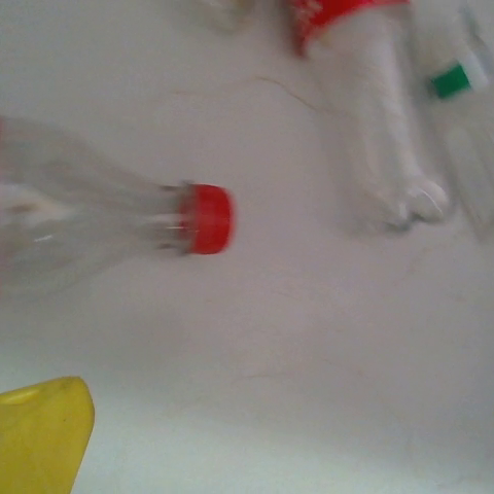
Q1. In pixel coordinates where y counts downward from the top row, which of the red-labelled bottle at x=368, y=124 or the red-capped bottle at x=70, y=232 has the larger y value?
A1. the red-capped bottle

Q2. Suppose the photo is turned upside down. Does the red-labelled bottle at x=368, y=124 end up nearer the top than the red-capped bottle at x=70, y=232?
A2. no

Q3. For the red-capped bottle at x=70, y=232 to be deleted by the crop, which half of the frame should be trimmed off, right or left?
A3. left

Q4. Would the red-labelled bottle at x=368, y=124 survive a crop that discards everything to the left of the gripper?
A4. yes

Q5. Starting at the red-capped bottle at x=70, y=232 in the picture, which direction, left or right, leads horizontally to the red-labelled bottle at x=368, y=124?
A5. right

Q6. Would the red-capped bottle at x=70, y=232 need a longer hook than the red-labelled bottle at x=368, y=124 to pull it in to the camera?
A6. no

